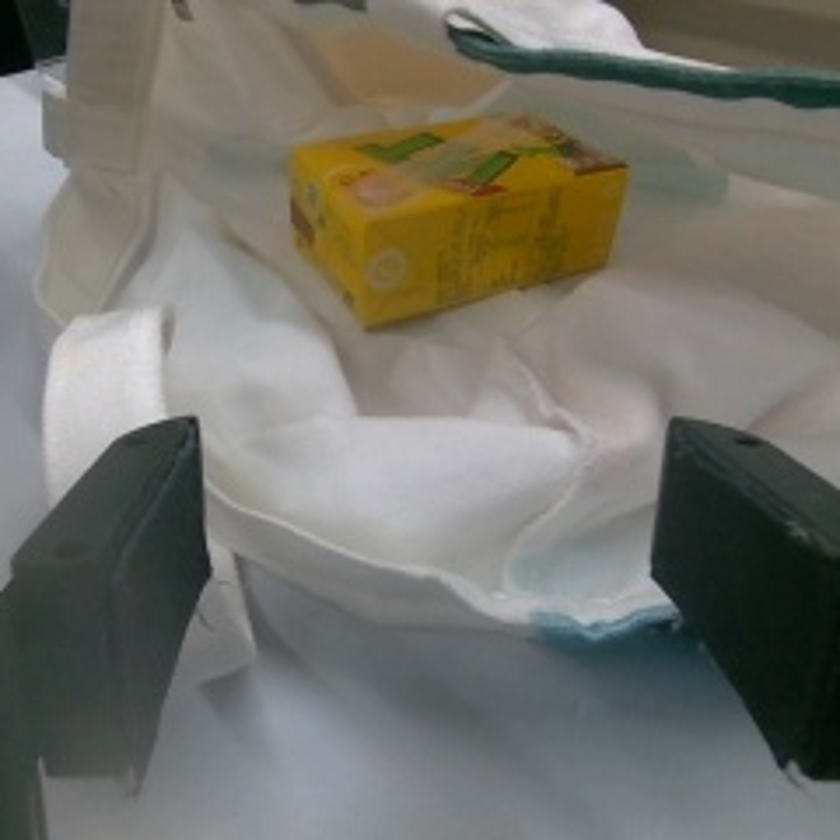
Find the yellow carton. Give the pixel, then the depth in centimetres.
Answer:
x=460, y=211, 24.0 cm
